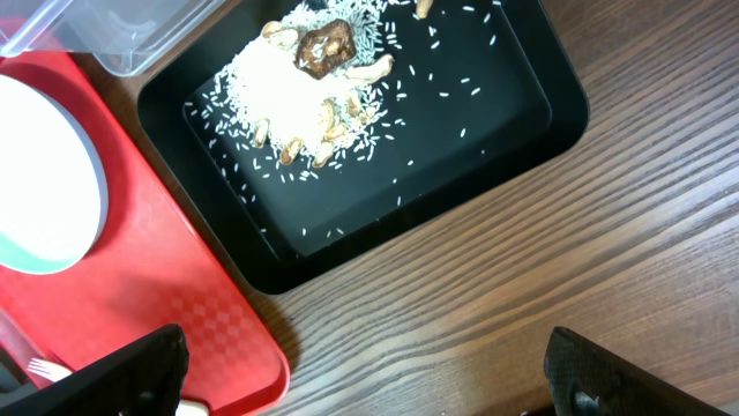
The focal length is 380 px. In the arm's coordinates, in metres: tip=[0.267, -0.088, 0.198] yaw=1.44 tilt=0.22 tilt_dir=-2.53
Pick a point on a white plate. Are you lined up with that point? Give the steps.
White plate: pixel (52, 175)
Spot straight below the gripper: (407, 184)
Error right in the image: about -0.329 m
Error up in the image: about -0.006 m, ignoring height (the point only appears above the landing spot because of the viewpoint)
Image right, in the arm's axes = (cos(yaw), sin(yaw)) = (cos(1.44), sin(1.44)) = (0.130, 0.991)
Image up, in the arm's axes = (-sin(yaw), cos(yaw)) = (-0.991, 0.130)
Move = error right * image right + error up * image up = -0.329 * (0.130, 0.991) + (-0.006) * (-0.991, 0.130) = (-0.037, -0.327) m
Goal = tip + move = (0.267, -0.088) + (-0.037, -0.327) = (0.230, -0.415) m
Distance to move = sqrt((-0.037)^2 + (-0.327)^2) = 0.329 m
Lined up (within 0.02 m)? 0.329 >= 0.02, so no
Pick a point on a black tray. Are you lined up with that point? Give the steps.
Black tray: pixel (522, 119)
Spot straight below the gripper: (407, 184)
Error right in the image: about 0.079 m
Error up in the image: about 0.050 m
Image right, in the arm's axes = (cos(yaw), sin(yaw)) = (cos(1.44), sin(1.44)) = (0.130, 0.991)
Image up, in the arm's axes = (-sin(yaw), cos(yaw)) = (-0.991, 0.130)
Move = error right * image right + error up * image up = 0.079 * (0.130, 0.991) + 0.050 * (-0.991, 0.130) = (-0.039, 0.085) m
Goal = tip + move = (0.267, -0.088) + (-0.039, 0.085) = (0.228, -0.003) m
Distance to move = sqrt((-0.039)^2 + 0.085^2) = 0.094 m
Lined up (within 0.02 m)? 0.094 >= 0.02, so no
